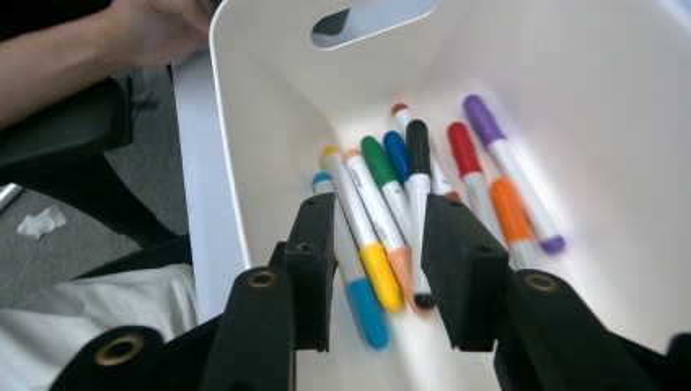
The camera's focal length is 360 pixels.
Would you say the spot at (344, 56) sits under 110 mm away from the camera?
No

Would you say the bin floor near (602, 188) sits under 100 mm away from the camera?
No

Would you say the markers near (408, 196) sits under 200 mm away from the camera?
No

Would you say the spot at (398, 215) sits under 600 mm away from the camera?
Yes

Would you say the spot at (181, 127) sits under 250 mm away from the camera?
No

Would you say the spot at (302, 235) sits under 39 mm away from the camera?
No

